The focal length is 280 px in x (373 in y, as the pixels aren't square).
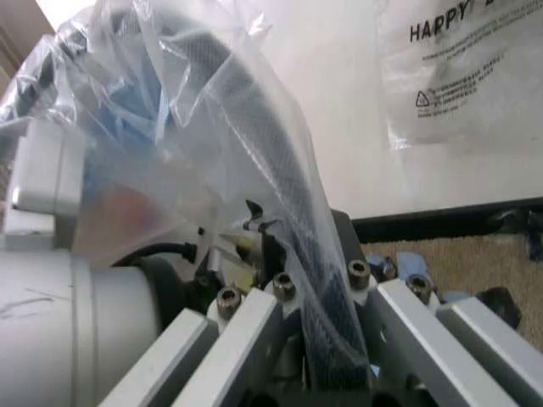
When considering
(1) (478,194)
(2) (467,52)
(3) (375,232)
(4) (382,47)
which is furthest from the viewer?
(3) (375,232)

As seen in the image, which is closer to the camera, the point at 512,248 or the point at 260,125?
the point at 260,125

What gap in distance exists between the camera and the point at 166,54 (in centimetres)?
12.2

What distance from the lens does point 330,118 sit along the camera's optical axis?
0.497 metres

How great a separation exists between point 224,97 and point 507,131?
480mm

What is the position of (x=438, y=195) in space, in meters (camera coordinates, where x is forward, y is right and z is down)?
(0.502, 0.311, -0.013)

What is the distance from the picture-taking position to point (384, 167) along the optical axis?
0.510m

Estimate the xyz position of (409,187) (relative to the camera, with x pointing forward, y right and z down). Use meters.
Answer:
(0.515, 0.264, -0.024)

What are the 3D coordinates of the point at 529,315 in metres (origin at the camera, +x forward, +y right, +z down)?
(0.387, 0.371, 0.118)

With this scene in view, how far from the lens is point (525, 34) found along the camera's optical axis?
1.069ft

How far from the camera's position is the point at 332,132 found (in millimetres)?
511

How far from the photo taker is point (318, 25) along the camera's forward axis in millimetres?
421

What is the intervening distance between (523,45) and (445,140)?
0.364 feet

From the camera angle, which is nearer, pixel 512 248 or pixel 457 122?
pixel 457 122

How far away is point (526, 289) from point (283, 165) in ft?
1.621

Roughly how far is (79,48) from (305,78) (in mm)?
387

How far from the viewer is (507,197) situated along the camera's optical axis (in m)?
0.461

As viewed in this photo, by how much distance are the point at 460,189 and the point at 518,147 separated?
9.1 cm

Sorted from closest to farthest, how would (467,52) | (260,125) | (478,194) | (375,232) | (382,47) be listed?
(260,125) < (467,52) < (382,47) < (478,194) < (375,232)

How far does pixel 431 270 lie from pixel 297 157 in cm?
47.9

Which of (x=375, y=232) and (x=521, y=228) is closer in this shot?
(x=521, y=228)

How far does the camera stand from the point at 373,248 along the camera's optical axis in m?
0.567

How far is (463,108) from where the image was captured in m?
0.352
